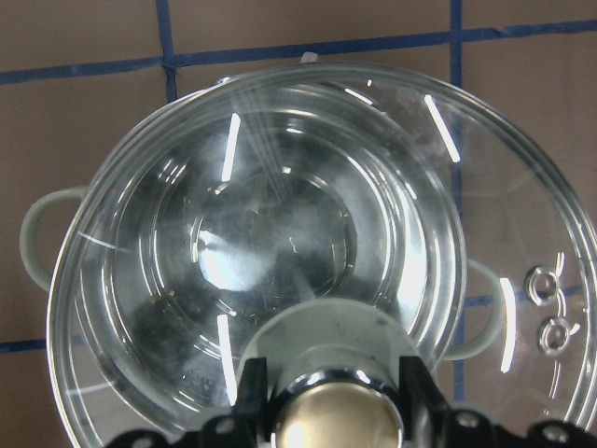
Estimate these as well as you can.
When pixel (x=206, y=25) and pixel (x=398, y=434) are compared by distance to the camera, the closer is pixel (x=398, y=434).
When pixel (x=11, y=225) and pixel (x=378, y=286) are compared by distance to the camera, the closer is pixel (x=378, y=286).
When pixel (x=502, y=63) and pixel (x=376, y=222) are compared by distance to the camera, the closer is pixel (x=376, y=222).
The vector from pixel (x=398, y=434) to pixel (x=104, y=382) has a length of 147 mm.
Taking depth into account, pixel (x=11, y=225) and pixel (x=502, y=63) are 450 mm apart.
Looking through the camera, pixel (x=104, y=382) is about 207 mm away.
